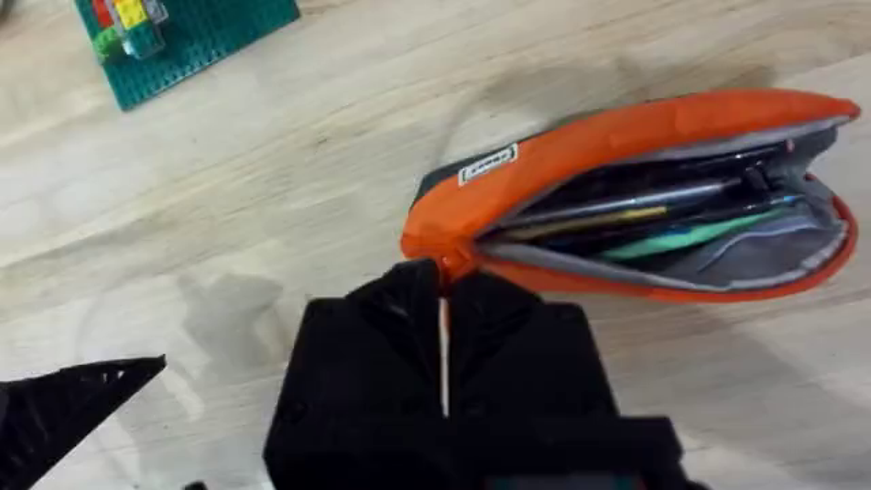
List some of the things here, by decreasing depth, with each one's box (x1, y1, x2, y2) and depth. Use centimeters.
- green lego baseplate: [75, 0, 299, 110]; 35.6 cm
- colorful lego brick: [93, 26, 122, 64]; 34.3 cm
- colorful lego brick: [125, 22, 165, 60]; 29.4 cm
- yellow pencil: [495, 206, 668, 240]; 27.2 cm
- black pen: [499, 178, 740, 230]; 26.7 cm

